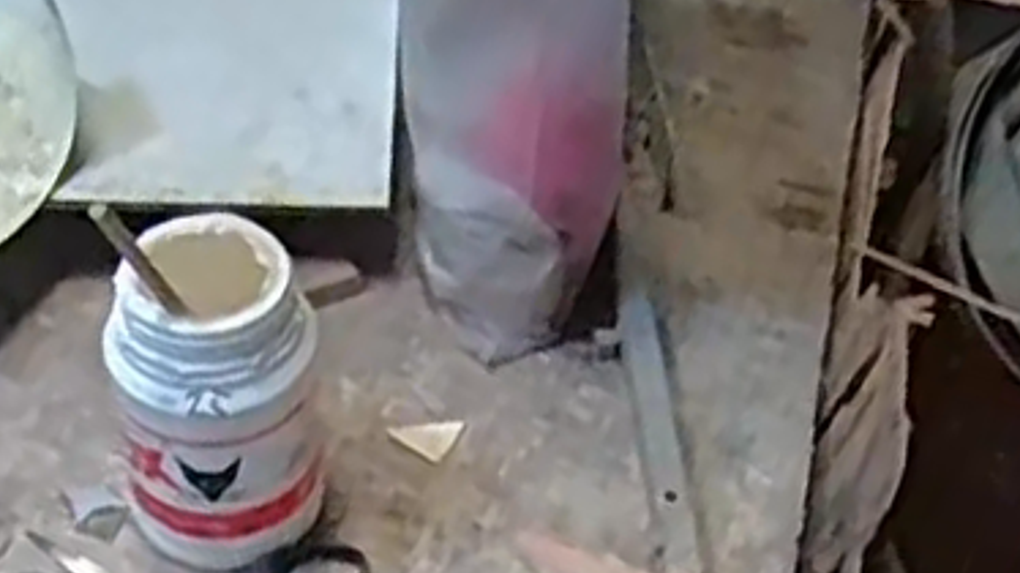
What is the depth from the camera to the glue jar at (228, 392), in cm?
60.3
